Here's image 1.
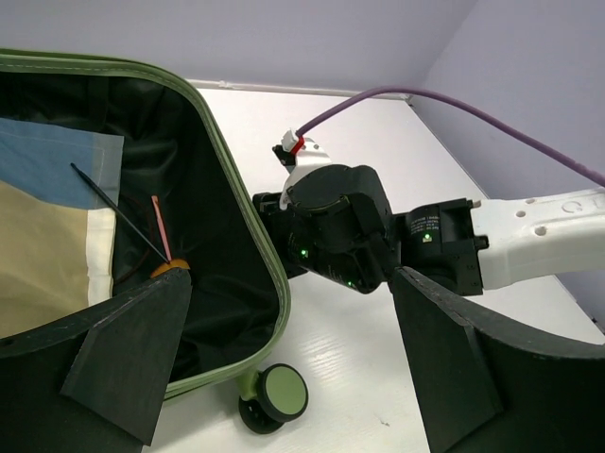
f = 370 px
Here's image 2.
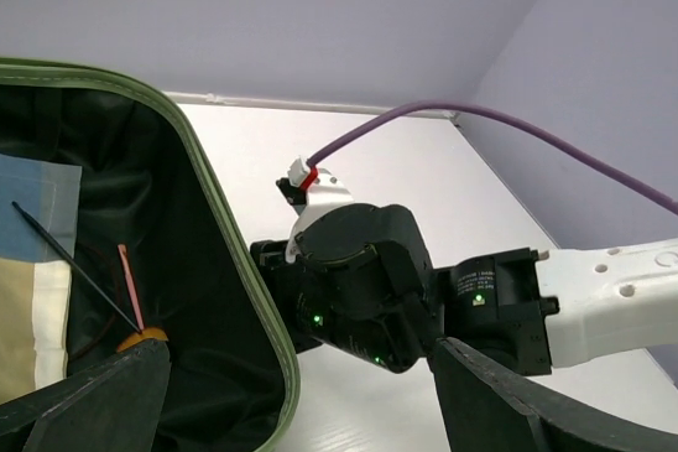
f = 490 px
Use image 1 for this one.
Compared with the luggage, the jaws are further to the right in the image.
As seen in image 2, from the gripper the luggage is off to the left.
